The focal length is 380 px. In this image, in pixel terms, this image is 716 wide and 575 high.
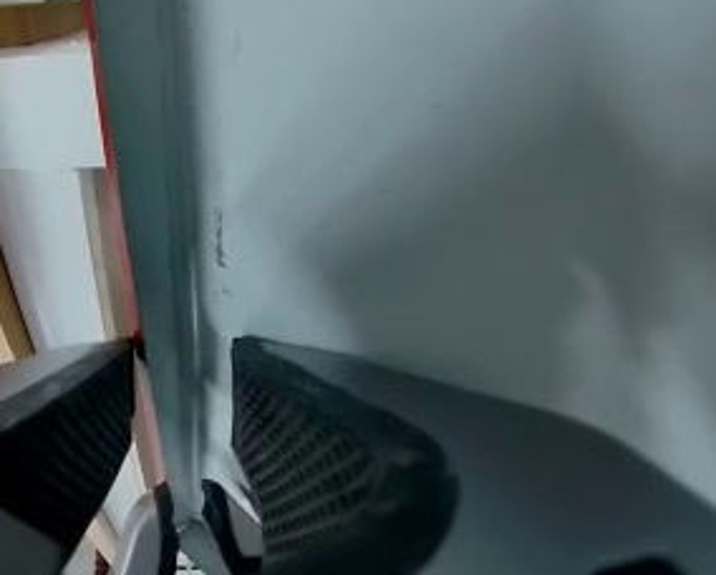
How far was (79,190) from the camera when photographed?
12.8cm

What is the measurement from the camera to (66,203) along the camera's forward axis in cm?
12.8

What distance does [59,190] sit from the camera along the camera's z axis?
0.403 ft

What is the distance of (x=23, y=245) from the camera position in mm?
130

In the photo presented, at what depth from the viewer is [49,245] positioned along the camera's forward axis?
13.7 centimetres

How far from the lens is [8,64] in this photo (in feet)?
0.264

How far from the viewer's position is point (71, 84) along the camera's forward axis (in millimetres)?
98

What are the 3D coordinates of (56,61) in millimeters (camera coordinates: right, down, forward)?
(-103, -78, 89)

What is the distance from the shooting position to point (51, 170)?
0.115 metres
